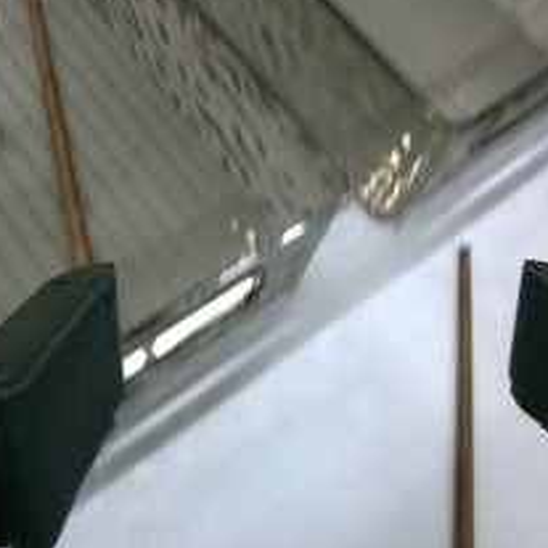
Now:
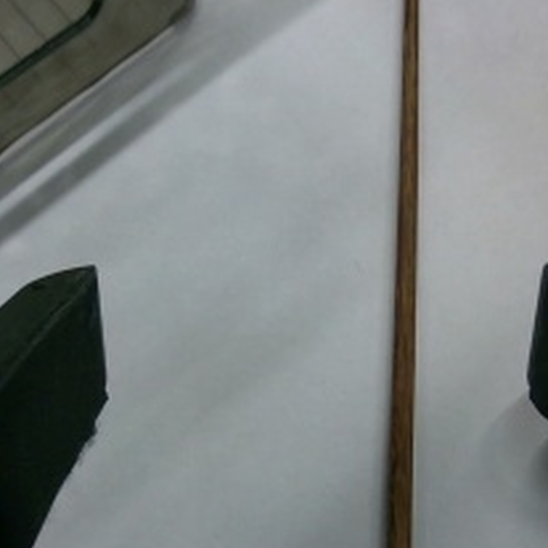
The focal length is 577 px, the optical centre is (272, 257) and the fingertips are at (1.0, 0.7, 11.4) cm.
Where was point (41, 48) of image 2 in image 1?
[209, 327]
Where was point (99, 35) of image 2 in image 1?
[246, 311]
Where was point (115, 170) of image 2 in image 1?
[230, 407]
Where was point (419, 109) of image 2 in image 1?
[472, 375]
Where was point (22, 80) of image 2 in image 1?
[184, 352]
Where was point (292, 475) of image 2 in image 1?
out of view
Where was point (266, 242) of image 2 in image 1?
[350, 479]
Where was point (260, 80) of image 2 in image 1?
[349, 340]
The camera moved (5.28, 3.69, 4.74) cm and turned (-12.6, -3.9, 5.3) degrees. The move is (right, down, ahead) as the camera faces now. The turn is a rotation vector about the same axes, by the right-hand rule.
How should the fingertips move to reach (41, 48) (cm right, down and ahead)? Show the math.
Match in image 1: (209, 327)
Lens distortion: small
With the camera's turn undone = (209, 327) rotated by (12.6, 3.9, -5.3) degrees = (250, 203)
Parallax in x = 250 - 41 = 209 px
Pixels from centre = 250 - 272 = -22 px
Depth = (focal length * move right - pixels from centre * move ahead) / parallax = (577 * 5.28 - (-22) * 4.74) / 209 = (3046.56 - (-104.28)) / 209 = 3150.84 / 209 = 15.1 cm
Right of the camera = (x - centre x) * depth / focal length = (41 - 272) * 15.1 / 577 = -6.0 cm
Down from the camera = (y - centre y) * depth / focal length = (48 - 257) * 15.1 / 577 = -5.5 cm
Offset = (right, down, depth) - fingertips = (-6.0, -5.5, 15.1) - (1.0, 0.7, 11.4) = (-7.0, -6.2, 3.7) cm
Would the fingertips close on that exact spot? no
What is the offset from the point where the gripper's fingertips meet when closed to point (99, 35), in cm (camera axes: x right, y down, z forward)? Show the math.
Match in image 1: (246, 311)
Lens distortion: small
With the camera's turn undone = (246, 311) rotated by (12.6, 3.9, -5.3) degrees = (285, 184)
Parallax in x = 285 - 99 = 186 px
Pixels from centre = 285 - 272 = 13 px
Depth = (focal length * move right - pixels from centre * move ahead) / parallax = (577 * 5.28 - 13 * 4.74) / 186 = (3046.56 - 61.62) / 186 = 2984.94 / 186 = 16.0 cm
Right of the camera = (x - centre x) * depth / focal length = (99 - 272) * 16.0 / 577 = -4.8 cm
Down from the camera = (y - centre y) * depth / focal length = (35 - 257) * 16.0 / 577 = -6.2 cm
Offset = (right, down, depth) - fingertips = (-4.8, -6.2, 16.0) - (1.0, 0.7, 11.4) = (-5.8, -6.9, 4.6) cm
Would the fingertips close on that exact spot? no
